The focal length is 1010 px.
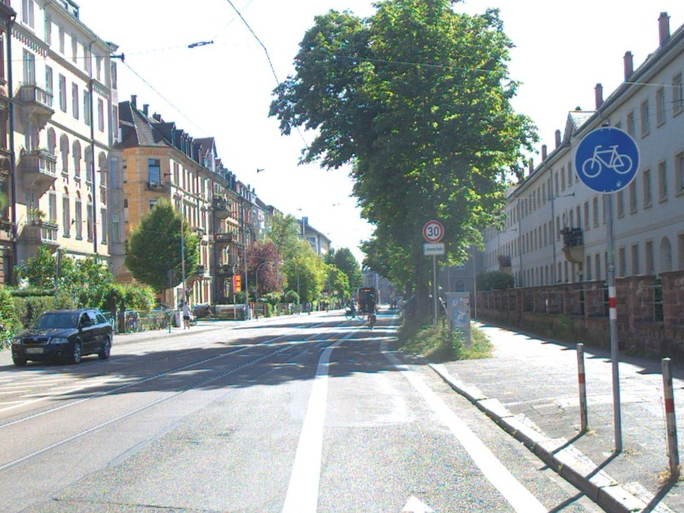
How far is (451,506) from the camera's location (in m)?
7.78

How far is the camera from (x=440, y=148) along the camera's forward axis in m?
29.5

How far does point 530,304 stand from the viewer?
137 feet

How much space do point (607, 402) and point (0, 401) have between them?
10187mm

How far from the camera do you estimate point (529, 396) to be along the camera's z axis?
49.4 ft

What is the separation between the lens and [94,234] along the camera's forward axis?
6940 cm

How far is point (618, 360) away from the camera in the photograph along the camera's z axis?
2007 cm

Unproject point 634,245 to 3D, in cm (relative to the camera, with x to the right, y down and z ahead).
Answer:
(1390, -48, 4855)

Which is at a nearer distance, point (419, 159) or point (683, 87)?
point (419, 159)

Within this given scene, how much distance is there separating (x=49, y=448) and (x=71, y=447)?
0.30m

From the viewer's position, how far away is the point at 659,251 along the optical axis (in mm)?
43842

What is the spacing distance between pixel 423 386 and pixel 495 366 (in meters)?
3.31

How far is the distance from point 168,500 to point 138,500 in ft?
0.82

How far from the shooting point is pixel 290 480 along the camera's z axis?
28.7 feet

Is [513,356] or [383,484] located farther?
[513,356]

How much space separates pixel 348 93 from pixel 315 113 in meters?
1.78

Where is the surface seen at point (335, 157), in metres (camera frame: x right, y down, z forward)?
(-0.32, -4.16, 44.78)

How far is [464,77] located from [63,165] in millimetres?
39342

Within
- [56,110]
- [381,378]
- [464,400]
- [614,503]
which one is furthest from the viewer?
[56,110]

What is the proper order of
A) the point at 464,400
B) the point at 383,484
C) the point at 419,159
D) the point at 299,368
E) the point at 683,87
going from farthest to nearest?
the point at 683,87
the point at 419,159
the point at 299,368
the point at 464,400
the point at 383,484

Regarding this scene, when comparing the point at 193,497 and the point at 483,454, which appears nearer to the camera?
the point at 193,497

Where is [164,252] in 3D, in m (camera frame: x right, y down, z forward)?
(-13.63, -0.31, 77.10)

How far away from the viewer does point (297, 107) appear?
40342 mm
